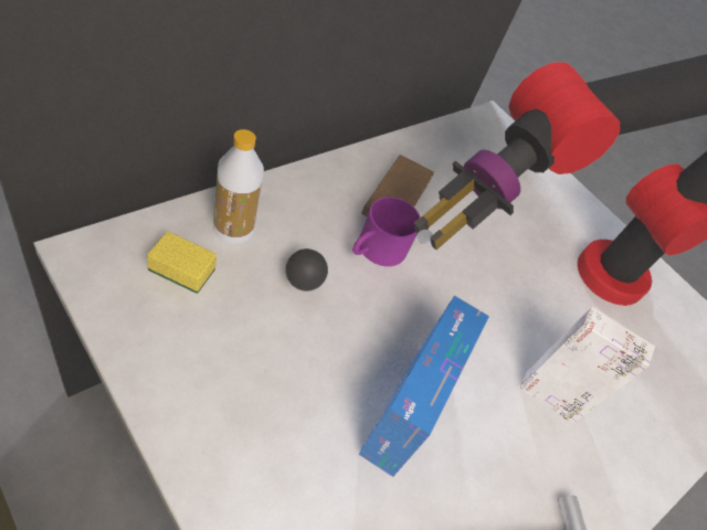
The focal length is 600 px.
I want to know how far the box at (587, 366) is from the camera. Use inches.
about 32.8 inches

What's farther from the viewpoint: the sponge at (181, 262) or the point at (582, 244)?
the point at (582, 244)

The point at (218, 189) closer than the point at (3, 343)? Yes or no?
yes

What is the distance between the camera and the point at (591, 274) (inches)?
about 43.0 inches

